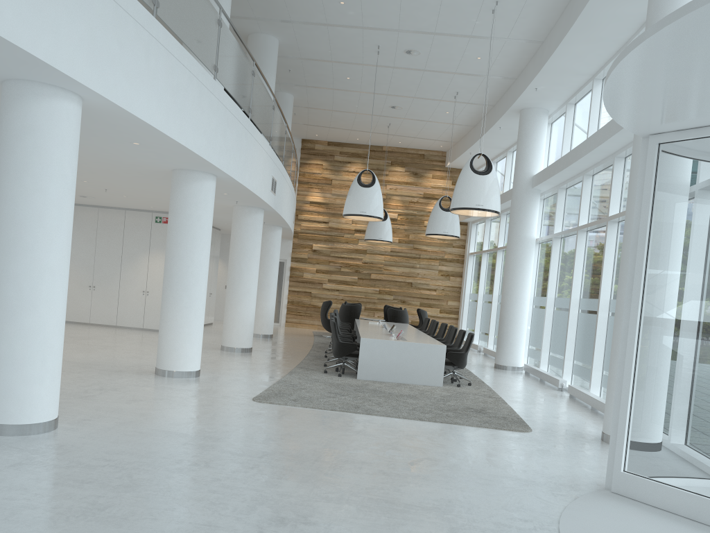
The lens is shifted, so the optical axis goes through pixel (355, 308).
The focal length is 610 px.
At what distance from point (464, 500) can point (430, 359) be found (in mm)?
5937

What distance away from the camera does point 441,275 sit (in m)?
21.9

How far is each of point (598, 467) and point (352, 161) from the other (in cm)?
1718

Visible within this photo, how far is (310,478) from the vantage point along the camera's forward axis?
501 cm

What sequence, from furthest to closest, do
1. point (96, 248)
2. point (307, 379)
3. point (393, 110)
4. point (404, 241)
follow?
point (404, 241)
point (393, 110)
point (96, 248)
point (307, 379)

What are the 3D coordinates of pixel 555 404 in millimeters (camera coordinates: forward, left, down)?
(9987, -3249, 1555)

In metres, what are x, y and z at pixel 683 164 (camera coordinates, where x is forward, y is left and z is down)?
(5.09, -2.72, -1.20)

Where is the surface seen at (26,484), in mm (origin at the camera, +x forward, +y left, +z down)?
(4301, 2297, 1223)

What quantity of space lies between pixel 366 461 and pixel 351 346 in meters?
5.18

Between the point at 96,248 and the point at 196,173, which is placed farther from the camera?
the point at 96,248

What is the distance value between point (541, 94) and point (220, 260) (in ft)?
41.8

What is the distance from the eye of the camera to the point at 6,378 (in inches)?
212

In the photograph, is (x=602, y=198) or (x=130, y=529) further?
(x=602, y=198)

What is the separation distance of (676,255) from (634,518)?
215 cm

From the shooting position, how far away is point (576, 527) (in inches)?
175

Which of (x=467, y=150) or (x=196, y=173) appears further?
(x=467, y=150)

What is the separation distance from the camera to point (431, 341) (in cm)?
1144

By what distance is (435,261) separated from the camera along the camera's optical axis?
2181cm

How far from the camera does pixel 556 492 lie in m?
5.26

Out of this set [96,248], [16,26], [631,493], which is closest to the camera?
[16,26]

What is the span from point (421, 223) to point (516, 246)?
303 inches

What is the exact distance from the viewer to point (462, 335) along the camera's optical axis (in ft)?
38.8

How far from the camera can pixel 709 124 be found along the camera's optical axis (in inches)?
192
